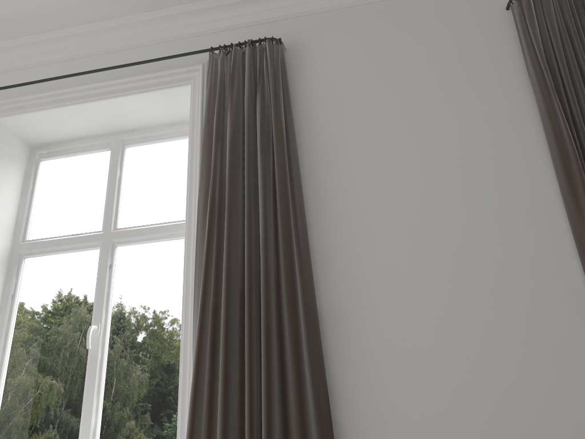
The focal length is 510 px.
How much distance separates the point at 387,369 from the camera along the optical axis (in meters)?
1.82

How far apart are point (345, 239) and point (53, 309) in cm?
158

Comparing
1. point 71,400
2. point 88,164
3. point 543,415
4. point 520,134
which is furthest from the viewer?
point 88,164

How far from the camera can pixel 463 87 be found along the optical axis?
2.22 m

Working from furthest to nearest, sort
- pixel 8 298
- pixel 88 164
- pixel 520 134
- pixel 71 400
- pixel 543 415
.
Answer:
pixel 88 164
pixel 8 298
pixel 71 400
pixel 520 134
pixel 543 415

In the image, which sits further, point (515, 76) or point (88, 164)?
point (88, 164)

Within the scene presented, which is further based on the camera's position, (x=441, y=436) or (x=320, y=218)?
(x=320, y=218)

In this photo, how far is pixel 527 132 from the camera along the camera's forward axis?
2077mm

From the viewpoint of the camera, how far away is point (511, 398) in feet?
5.61

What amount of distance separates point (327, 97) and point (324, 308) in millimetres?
986

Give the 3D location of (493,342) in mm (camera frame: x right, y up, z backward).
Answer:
(709, -435, -1789)

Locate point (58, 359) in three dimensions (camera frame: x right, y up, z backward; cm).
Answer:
(-114, -68, -248)

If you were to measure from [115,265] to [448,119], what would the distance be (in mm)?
1774

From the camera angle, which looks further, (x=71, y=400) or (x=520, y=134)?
(x=71, y=400)

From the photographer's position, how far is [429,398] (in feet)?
5.77

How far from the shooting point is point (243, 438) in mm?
1723

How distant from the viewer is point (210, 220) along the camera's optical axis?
2039 millimetres

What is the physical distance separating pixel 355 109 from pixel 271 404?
51.6 inches

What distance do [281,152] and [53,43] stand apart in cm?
158

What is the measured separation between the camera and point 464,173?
6.76ft

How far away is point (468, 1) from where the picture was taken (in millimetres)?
2398

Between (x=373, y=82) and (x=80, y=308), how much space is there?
1.82m

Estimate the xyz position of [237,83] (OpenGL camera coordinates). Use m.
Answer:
(-0.25, 0.63, -2.33)
